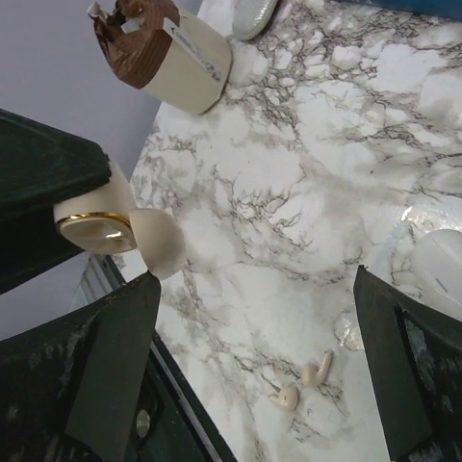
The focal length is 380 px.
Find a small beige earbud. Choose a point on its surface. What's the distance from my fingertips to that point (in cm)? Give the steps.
Where the fingertips would meet: at (255, 283), depth ≈ 14.9 cm
Small beige earbud: at (312, 375), depth ≈ 28.5 cm
Ahead = object depth - fingertip depth = 28.5 - 14.9 = 13.6 cm
Right of the fingertips ≈ 3.7 cm
Down from the fingertips ≈ 8.8 cm
Distance = sqrt(ahead^2 + right^2 + down^2) = sqrt(13.6^2 + 3.7^2 + 8.8^2) = 16.6 cm
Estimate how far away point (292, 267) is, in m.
0.336
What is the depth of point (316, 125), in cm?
35.6
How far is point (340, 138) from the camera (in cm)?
33.1
